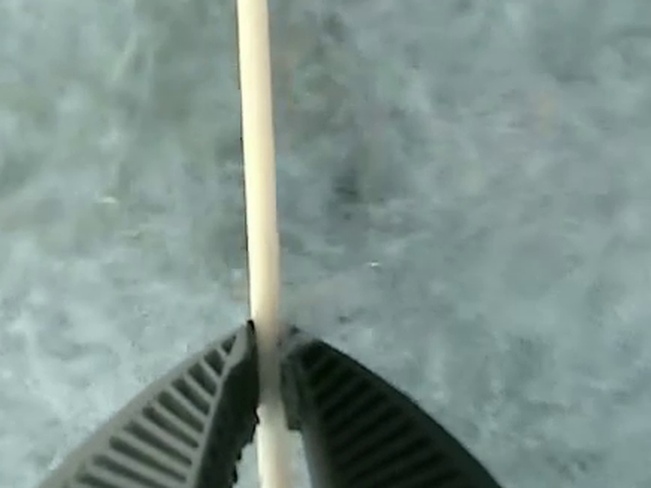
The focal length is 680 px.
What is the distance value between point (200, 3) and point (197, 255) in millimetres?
49

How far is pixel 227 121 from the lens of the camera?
131mm

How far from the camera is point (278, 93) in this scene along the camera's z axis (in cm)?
12.9

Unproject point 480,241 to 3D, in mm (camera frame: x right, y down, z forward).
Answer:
(30, -1, 134)

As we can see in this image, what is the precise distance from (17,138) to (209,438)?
7.6 cm

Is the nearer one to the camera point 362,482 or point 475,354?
point 362,482

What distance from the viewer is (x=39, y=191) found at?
139 mm

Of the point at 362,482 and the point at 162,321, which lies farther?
the point at 162,321

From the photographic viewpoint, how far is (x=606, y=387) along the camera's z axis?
0.14 meters

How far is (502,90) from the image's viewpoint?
0.415 ft

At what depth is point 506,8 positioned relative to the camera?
0.12 meters

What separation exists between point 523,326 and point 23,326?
0.11 m

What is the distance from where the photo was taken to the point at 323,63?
127 mm

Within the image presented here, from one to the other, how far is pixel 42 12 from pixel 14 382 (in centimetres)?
8.0

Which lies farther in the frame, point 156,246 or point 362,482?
point 156,246

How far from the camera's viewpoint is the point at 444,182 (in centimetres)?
13.1

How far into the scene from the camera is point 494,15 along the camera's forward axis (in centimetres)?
12.3

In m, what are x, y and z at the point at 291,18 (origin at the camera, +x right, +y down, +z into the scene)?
(-0.006, -0.041, 0.125)

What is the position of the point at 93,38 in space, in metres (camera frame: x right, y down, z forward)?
(-0.044, -0.039, 0.128)

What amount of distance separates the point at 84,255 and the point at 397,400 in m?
0.07

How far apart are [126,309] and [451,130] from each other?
76 mm
